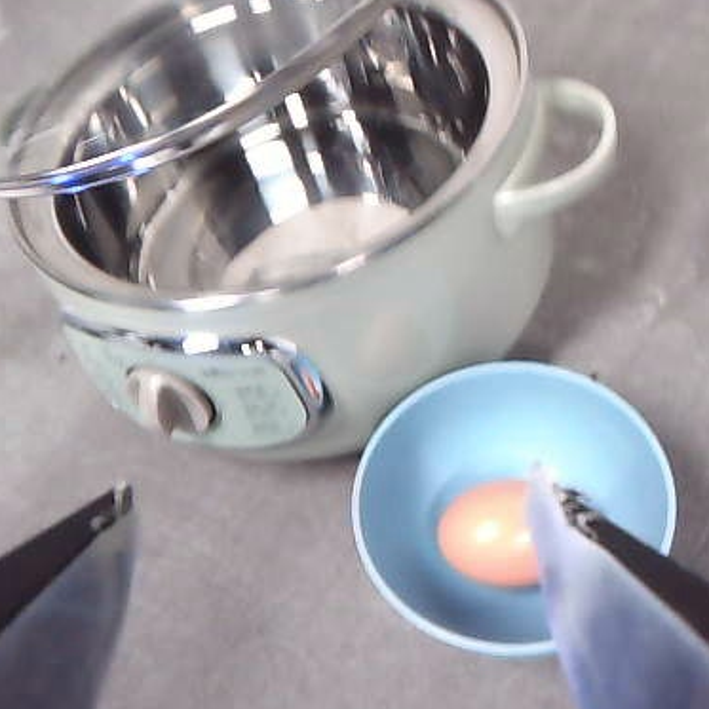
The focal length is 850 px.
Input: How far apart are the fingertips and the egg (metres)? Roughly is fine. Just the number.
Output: 0.22
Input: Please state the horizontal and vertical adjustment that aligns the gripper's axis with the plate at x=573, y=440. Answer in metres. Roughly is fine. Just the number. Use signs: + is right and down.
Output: +0.10, +0.10
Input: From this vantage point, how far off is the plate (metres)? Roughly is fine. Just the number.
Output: 0.36
